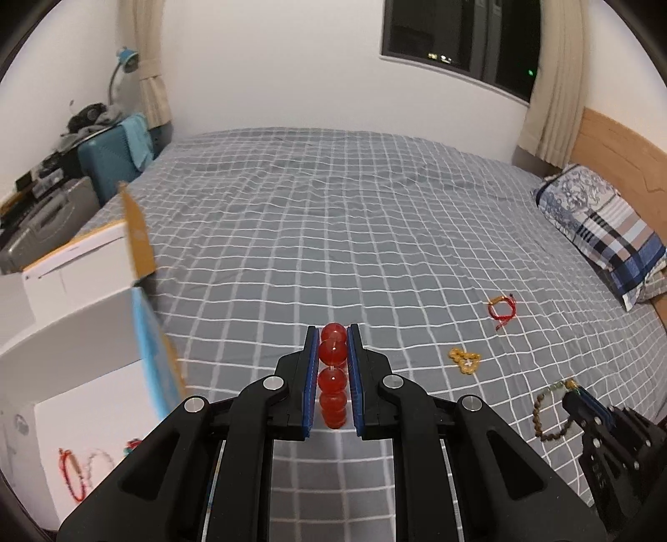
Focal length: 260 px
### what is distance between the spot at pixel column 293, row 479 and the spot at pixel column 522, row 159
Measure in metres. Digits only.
1.581

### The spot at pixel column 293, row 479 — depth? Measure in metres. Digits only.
0.200

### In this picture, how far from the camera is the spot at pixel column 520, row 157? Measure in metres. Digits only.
0.998

